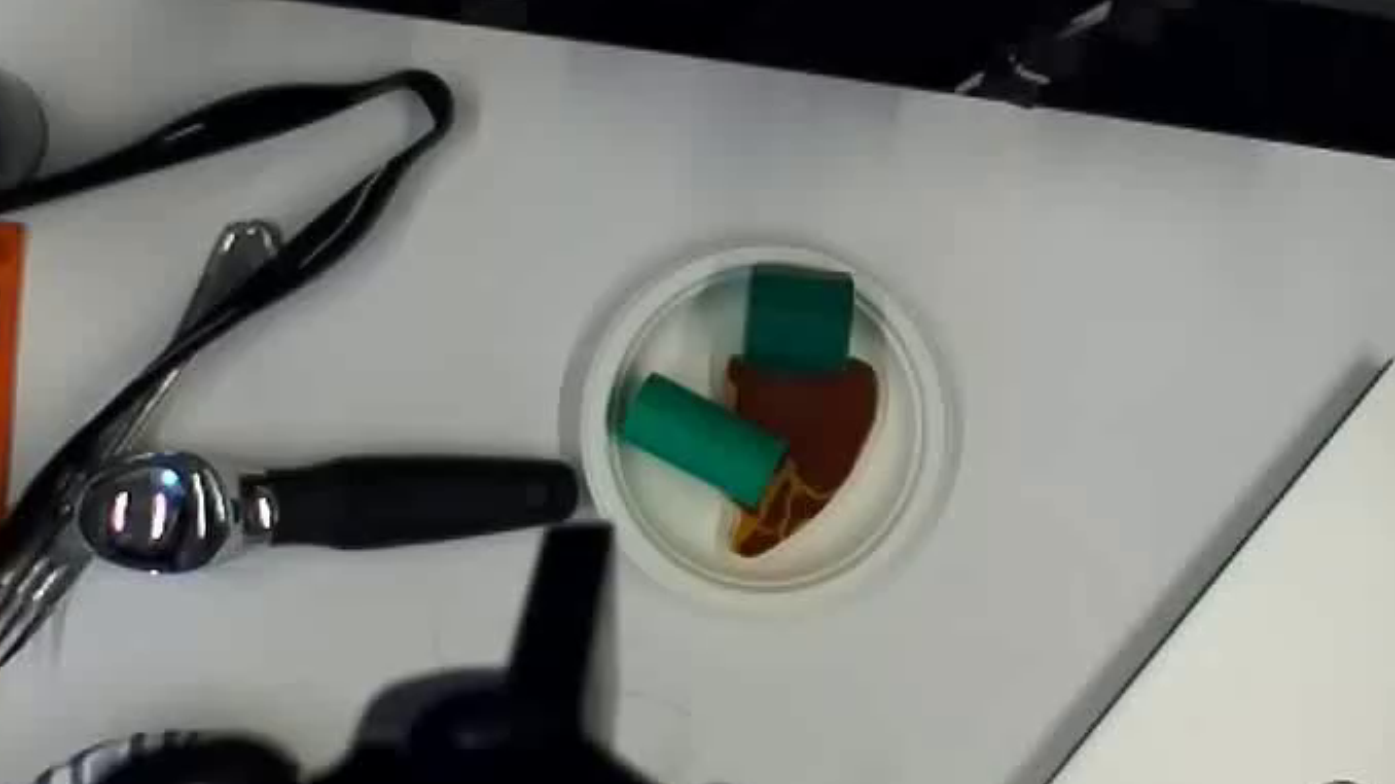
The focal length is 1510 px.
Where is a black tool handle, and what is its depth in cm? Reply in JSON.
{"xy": [371, 499], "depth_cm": 57.1}
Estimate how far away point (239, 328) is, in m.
0.583
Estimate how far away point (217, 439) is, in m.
0.582
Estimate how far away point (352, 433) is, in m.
0.592
